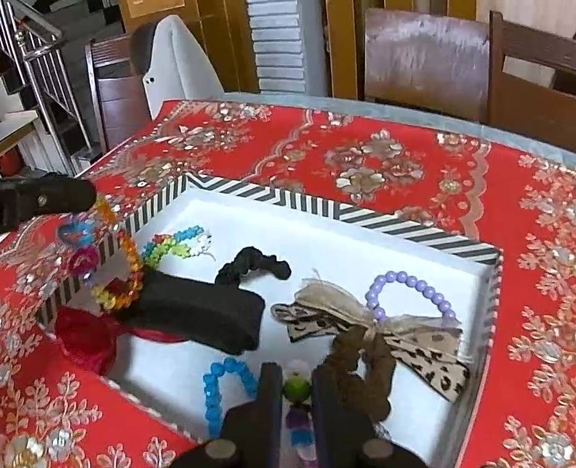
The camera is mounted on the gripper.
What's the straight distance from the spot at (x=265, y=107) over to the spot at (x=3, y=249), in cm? 45.7 cm
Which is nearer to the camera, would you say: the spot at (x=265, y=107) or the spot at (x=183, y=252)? The spot at (x=183, y=252)
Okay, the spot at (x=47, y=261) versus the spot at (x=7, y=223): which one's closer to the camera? The spot at (x=7, y=223)
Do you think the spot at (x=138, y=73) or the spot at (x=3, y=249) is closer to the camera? The spot at (x=3, y=249)
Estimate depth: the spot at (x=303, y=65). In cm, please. 113.1 cm
